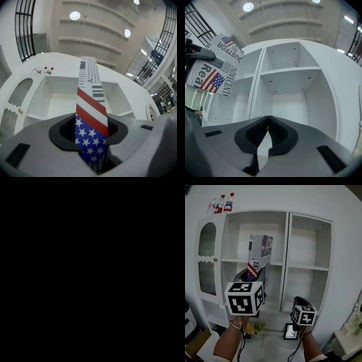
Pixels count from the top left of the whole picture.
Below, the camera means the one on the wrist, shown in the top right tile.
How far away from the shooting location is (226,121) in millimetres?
335

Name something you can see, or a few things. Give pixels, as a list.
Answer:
- book (214, 65)

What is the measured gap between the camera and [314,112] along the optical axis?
0.23 m

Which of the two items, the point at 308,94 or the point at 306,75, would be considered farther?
the point at 308,94

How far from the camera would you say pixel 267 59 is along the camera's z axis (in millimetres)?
353

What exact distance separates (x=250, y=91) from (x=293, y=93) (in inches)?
12.32

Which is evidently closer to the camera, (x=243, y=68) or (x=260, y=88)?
(x=260, y=88)

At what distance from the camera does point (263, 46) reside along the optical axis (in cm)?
103.8

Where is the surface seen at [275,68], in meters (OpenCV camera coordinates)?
(0.023, -0.223, 0.558)

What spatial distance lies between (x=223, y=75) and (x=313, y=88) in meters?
0.42

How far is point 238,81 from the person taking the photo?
266 millimetres

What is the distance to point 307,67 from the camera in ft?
0.60

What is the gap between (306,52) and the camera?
10.06 inches

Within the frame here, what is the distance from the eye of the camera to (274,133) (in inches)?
3.13

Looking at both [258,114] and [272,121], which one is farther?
[258,114]

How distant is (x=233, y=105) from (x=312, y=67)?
2.250 ft

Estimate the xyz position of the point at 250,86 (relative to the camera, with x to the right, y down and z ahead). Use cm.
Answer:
(-14.5, -1.5, 31.2)

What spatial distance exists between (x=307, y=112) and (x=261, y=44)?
1746 mm
